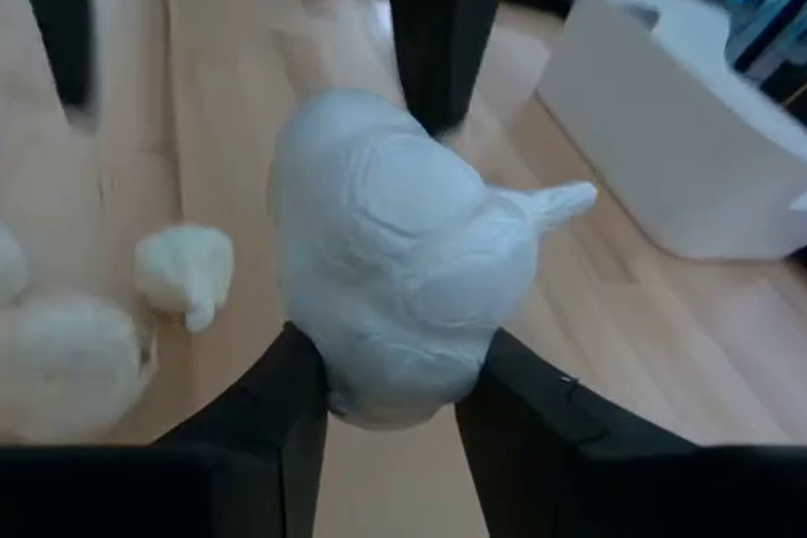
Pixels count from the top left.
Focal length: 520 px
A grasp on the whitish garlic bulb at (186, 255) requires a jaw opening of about 3 centimeters.
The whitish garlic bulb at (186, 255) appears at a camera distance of 17 centimeters.
